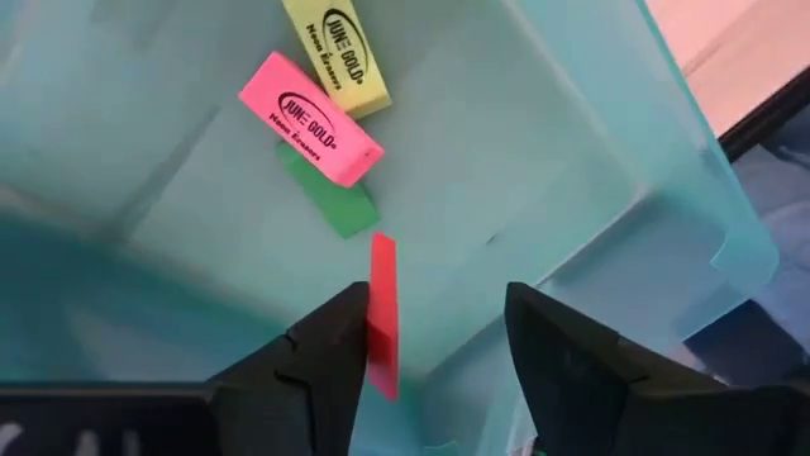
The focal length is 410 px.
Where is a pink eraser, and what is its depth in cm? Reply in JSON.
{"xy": [285, 99], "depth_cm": 13.6}
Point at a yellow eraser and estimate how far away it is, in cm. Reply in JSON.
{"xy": [338, 42], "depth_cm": 13.4}
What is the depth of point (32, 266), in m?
0.149
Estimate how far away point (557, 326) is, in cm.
7.9
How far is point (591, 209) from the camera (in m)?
0.218
